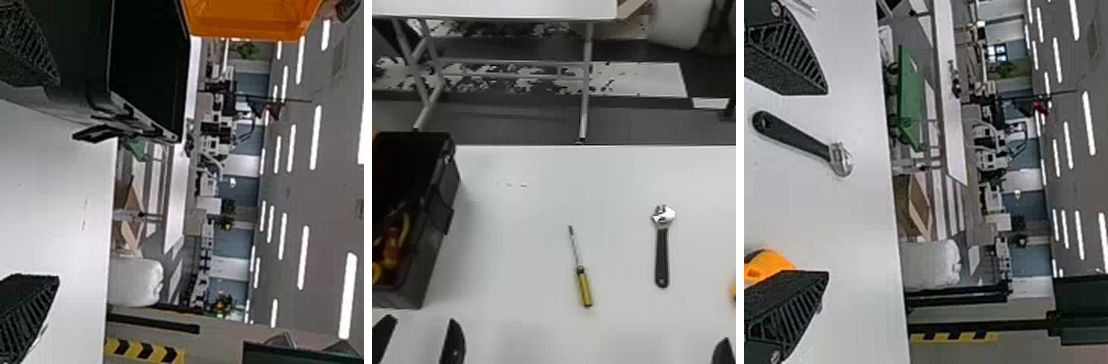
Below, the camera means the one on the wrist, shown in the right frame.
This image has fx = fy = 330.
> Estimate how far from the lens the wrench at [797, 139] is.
Depth: 15.5 inches.
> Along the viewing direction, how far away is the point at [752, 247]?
It's about 12.7 inches away.
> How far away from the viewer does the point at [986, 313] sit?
Estimated at 101.0 inches.
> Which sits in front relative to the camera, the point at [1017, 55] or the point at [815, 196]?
The point at [815, 196], it seems.
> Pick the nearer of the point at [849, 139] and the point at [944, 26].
It's the point at [849, 139].
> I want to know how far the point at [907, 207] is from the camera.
Estimated at 115.5 inches.
